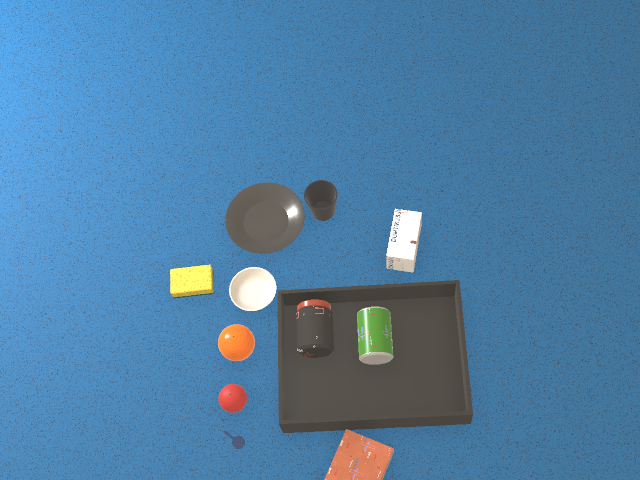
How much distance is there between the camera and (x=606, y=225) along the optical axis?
219.5 centimetres

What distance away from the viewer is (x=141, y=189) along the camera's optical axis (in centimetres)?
233.5

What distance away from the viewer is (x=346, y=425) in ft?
6.569

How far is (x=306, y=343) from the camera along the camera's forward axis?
2.044 meters

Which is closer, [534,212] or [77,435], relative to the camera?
[77,435]

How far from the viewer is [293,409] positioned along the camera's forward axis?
2.062 meters

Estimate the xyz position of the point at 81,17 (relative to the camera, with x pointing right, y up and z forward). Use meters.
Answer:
(-0.645, 0.602, 2.584)

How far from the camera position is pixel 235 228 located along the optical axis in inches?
88.68

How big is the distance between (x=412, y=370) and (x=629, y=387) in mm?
460

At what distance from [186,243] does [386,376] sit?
0.574 meters

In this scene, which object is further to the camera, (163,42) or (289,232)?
(163,42)

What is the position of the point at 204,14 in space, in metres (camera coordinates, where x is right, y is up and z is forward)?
(-0.309, 0.603, 2.555)

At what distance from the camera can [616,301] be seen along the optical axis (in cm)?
211.3

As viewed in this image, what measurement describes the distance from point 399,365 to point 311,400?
20.6 centimetres

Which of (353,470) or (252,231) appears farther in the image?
(252,231)

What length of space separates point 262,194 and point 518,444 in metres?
0.824

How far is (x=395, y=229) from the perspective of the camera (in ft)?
7.066
